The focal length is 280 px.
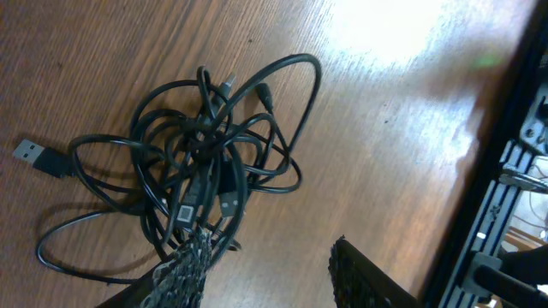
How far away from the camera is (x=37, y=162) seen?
0.173 meters

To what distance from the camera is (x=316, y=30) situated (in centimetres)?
22.9

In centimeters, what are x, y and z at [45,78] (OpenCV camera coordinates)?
(-14.6, -4.9, 17.5)

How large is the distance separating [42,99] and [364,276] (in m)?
0.212

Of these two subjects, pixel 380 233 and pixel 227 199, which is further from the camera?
pixel 380 233

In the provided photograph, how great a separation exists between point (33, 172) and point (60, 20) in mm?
99

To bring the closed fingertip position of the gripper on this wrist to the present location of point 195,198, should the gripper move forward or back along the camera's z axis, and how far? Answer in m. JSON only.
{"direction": "forward", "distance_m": 0.038}

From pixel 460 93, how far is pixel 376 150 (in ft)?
0.391

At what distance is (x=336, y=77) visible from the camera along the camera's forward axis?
9.53 inches

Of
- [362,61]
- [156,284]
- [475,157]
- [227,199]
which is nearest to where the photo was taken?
[156,284]

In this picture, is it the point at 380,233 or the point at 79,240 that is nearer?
the point at 79,240

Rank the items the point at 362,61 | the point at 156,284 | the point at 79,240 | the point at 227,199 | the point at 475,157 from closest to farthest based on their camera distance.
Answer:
the point at 156,284 < the point at 227,199 < the point at 79,240 < the point at 362,61 < the point at 475,157

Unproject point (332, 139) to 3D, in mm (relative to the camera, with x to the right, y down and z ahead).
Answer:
(52, -14, 250)

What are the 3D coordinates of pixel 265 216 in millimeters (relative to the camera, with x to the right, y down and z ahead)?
(-9, 53, 239)

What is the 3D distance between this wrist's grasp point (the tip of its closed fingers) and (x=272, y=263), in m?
0.166

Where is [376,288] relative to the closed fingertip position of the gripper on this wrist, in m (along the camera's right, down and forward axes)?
(0.024, -0.003, -0.032)

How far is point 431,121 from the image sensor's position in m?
0.285

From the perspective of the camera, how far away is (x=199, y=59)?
20.3 centimetres

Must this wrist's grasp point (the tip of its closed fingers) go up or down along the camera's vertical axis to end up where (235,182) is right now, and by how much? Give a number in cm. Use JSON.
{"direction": "up", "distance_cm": 1.9}

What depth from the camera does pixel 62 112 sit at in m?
0.181

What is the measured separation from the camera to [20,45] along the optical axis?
0.553ft

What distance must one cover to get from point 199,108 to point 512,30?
34.9cm

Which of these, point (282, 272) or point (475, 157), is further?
point (475, 157)

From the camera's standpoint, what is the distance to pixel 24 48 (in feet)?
0.556

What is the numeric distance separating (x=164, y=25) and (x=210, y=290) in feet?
0.688

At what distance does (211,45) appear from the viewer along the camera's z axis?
0.671 ft

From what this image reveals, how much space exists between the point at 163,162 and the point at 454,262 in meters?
0.318
